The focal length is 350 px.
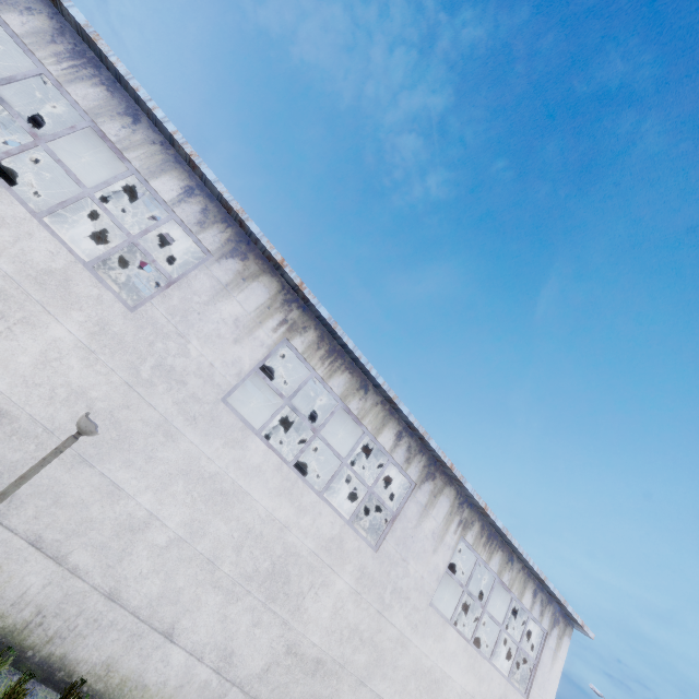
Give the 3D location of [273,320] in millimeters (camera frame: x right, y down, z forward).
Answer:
(-1814, -692, 8352)

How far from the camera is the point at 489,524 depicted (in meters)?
11.3

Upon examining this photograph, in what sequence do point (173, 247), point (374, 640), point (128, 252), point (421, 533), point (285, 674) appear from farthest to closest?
point (128, 252) > point (173, 247) > point (421, 533) > point (374, 640) > point (285, 674)

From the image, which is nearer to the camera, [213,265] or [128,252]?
[213,265]

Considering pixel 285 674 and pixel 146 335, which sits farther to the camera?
pixel 285 674

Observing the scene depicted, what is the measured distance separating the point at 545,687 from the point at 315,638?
9.47 metres

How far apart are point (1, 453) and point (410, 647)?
10.0m

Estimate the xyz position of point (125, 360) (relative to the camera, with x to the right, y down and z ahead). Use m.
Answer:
(-4.28, 0.22, 6.67)

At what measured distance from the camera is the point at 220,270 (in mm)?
7848

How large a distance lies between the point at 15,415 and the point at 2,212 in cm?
350

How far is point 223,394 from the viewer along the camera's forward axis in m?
7.52

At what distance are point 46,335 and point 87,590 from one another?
4419 millimetres

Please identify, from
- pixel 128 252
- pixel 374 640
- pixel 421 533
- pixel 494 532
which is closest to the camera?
pixel 374 640

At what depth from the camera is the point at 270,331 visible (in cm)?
827

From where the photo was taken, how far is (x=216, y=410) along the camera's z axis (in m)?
7.41

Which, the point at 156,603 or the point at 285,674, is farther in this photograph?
the point at 285,674

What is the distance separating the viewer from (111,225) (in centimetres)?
1593

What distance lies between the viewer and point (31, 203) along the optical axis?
19094mm

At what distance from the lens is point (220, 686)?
22.2 ft

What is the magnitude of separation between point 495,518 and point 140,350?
1085 centimetres

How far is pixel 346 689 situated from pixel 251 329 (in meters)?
8.60

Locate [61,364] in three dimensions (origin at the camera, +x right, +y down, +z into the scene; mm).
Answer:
(-5079, 260, 6168)

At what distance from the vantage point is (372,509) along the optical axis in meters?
22.6
